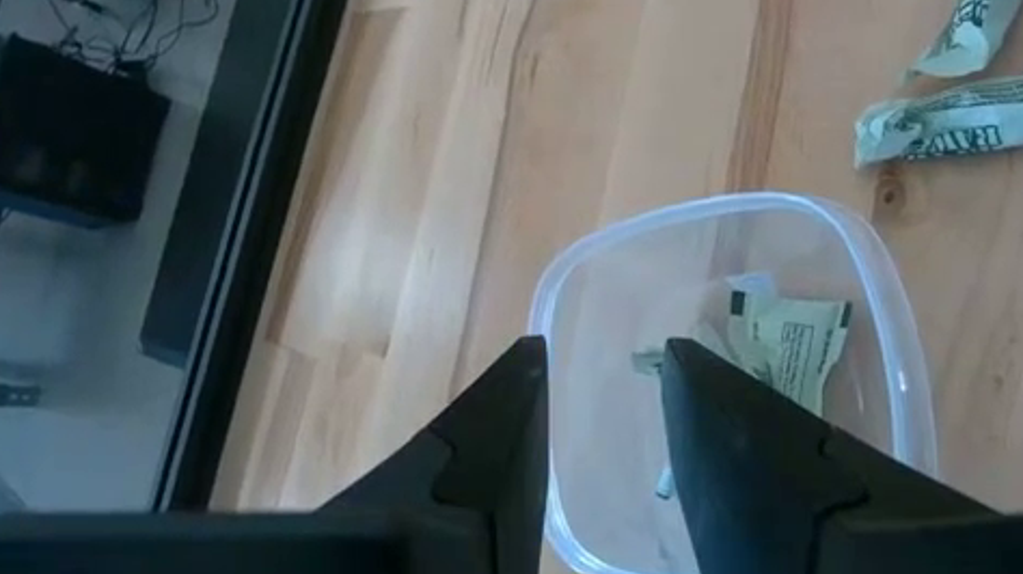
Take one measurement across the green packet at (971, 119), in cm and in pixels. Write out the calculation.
Physical size ~ 1.7 cm
Opposite edges: (966, 84), (976, 153)
Size in pixels = sqrt((976 - 966)**2 + (153 - 84)**2) = 70 px
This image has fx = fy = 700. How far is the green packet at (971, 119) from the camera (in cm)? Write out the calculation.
Distance from the camera = focal length * physical size / size in pixels = 700 * 1.7 / 70 = 17.0 cm
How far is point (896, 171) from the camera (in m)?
0.190
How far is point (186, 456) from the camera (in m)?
0.332
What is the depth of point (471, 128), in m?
0.291
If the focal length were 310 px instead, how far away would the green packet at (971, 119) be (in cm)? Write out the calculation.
Distance from the camera = focal length * physical size / size in pixels = 310 * 1.7 / 70 = 7.5 cm
